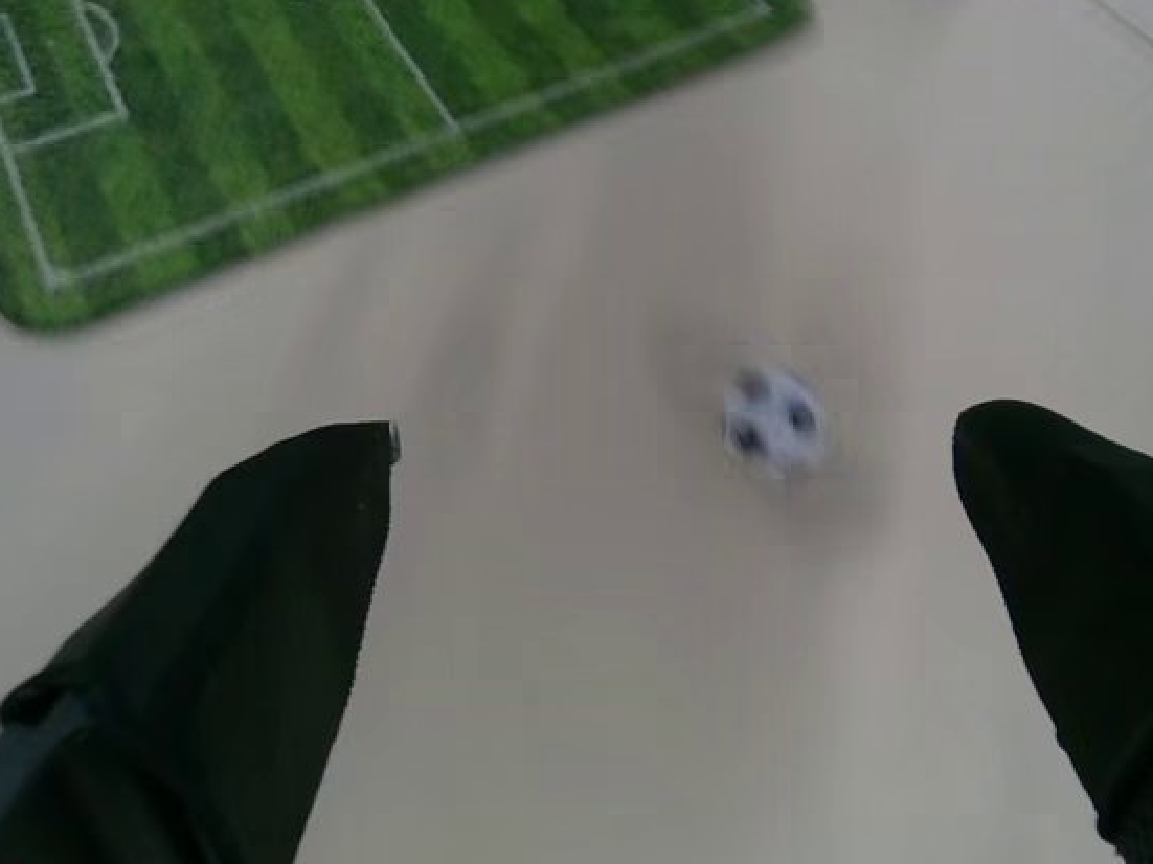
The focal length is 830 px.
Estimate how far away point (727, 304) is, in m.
0.207
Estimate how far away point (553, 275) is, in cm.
20.8
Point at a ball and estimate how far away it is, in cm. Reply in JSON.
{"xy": [773, 421], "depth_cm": 18.9}
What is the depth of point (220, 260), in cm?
20.1
